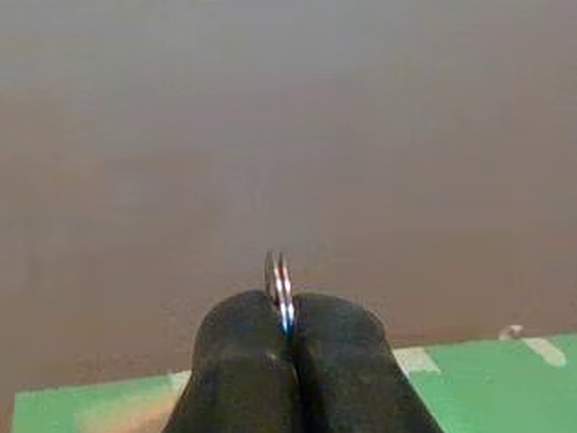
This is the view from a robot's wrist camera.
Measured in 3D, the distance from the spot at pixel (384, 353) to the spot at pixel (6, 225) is 78.4 cm.
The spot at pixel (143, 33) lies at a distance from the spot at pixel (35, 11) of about 10.5 cm.
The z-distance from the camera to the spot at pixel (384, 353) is 8.2 cm.
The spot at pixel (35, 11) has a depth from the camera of 71.1 cm.
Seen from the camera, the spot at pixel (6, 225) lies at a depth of 79.8 cm.
